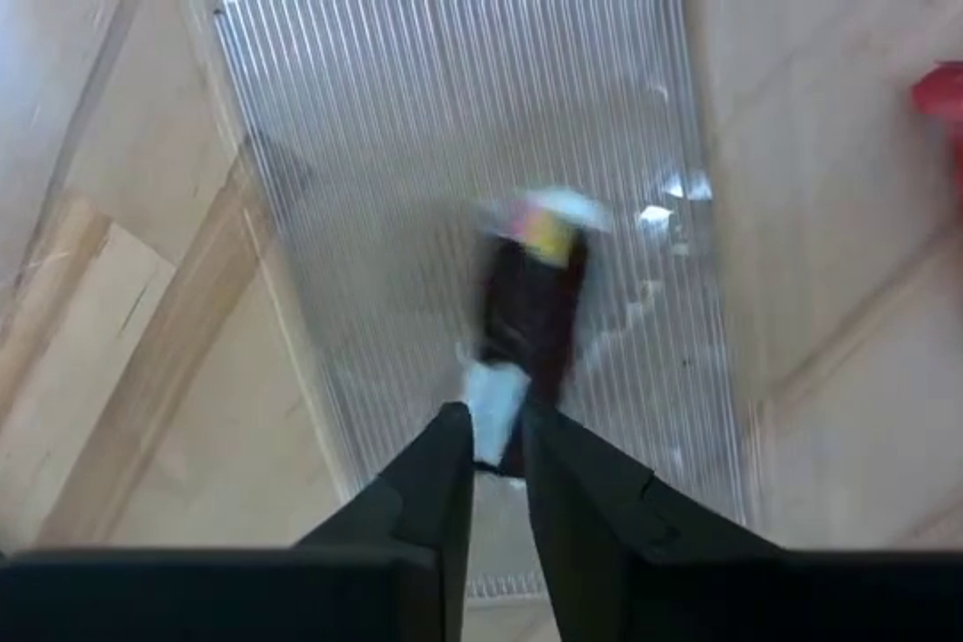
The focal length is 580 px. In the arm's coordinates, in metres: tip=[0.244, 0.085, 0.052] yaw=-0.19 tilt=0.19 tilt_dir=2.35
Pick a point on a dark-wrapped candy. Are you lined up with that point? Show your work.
Dark-wrapped candy: at (534, 304)
Going straight down, the gripper lands at: (513, 351)
Error right in the picture ≈ 0.005 m
Error up in the picture ≈ 0.013 m
Picture right, in the arm's axes = (cos(yaw), sin(yaw)) = (cos(-0.19), sin(-0.19)) = (0.982, -0.189)
Picture up, in the arm's axes = (-sin(yaw), cos(yaw)) = (0.189, 0.982)
Move = error right × picture right + error up × picture up = 0.005 × (0.982, -0.189) + 0.013 × (0.189, 0.982) = (0.007, 0.012) m
New position = tip + move = (0.244, 0.085) + (0.007, 0.012) = (0.251, 0.097) m
Length of the move = √(0.007² + 0.012²) = 0.014 m
Lined up (within 0.02 m)? 0.014 < 0.02, so yes
